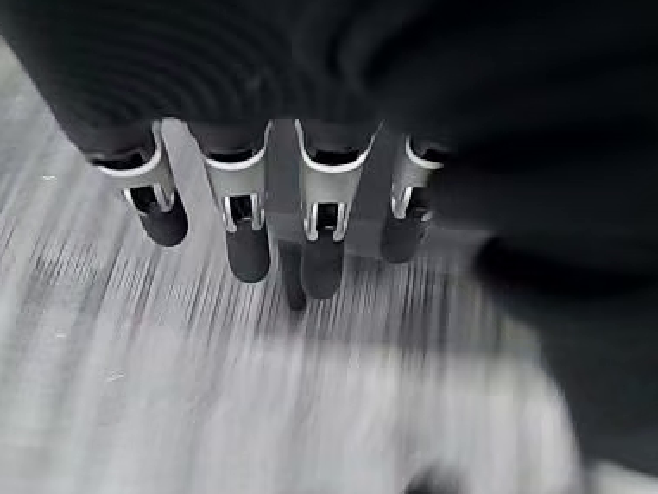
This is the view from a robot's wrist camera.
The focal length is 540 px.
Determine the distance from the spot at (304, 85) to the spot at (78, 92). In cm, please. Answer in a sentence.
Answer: In the real scene, the spot at (304, 85) and the spot at (78, 92) are separated by 3.5 cm, point to point.
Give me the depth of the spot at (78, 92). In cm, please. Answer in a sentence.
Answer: Measured from the camera, the spot at (78, 92) is 8.4 cm away.
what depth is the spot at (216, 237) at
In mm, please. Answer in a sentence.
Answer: The spot at (216, 237) lies at roughly 736 mm from the camera.
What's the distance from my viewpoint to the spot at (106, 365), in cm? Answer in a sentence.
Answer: The camera sees the spot at (106, 365) at a depth of 64.4 cm.
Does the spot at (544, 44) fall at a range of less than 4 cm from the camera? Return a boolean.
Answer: false
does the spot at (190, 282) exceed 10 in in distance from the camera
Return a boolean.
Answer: true
